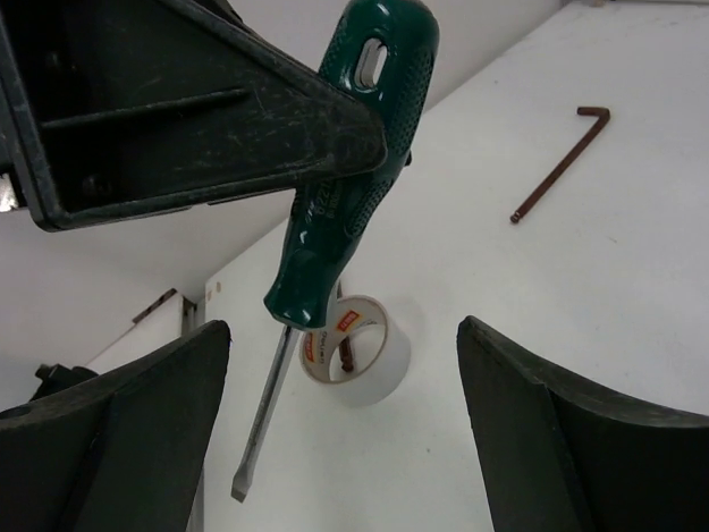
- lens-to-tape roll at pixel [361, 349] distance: 42.4cm
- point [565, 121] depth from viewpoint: 47.0cm
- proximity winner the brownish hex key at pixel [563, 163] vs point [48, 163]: Point [48, 163]
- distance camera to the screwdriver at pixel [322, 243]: 13.2cm
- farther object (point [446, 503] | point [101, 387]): Point [446, 503]
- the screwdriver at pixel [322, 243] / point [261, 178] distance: 2.8cm
